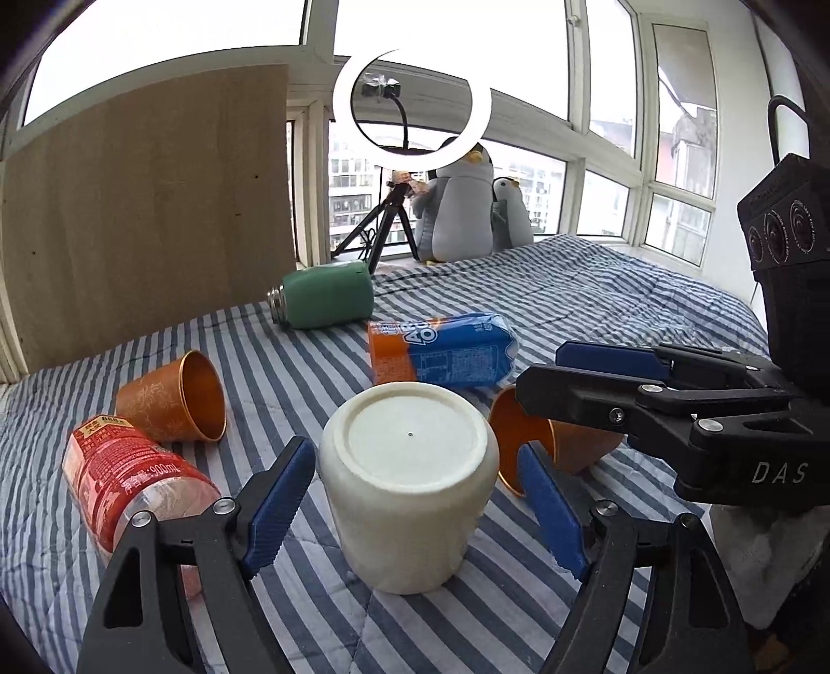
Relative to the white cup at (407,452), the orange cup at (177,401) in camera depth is farther.
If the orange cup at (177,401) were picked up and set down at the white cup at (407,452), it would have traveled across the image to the right.
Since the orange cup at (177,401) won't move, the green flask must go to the left in the image to meet it.
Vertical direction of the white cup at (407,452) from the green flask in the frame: down
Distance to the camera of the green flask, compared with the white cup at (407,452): farther.
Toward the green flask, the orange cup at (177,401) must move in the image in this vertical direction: up.
